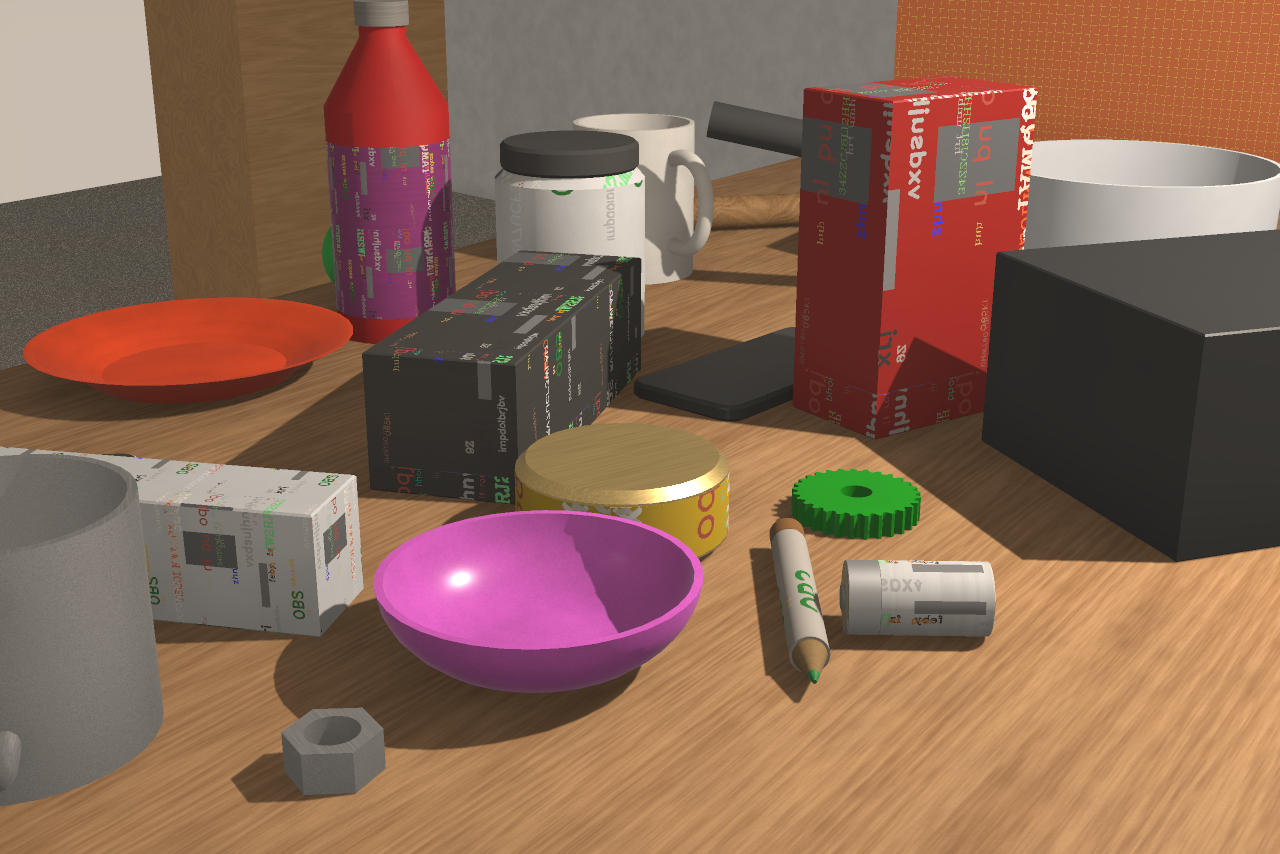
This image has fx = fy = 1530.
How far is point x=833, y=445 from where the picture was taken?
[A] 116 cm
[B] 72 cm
B
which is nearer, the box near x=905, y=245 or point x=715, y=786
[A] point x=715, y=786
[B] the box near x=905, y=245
A
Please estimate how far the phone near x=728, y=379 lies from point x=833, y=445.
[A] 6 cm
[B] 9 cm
B
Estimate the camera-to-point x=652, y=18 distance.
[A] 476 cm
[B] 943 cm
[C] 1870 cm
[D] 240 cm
A
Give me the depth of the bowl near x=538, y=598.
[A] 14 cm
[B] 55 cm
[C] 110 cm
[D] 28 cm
B
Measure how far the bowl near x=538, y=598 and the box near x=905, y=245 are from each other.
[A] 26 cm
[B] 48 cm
A
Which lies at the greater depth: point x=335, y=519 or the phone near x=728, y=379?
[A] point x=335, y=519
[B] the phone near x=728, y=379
B
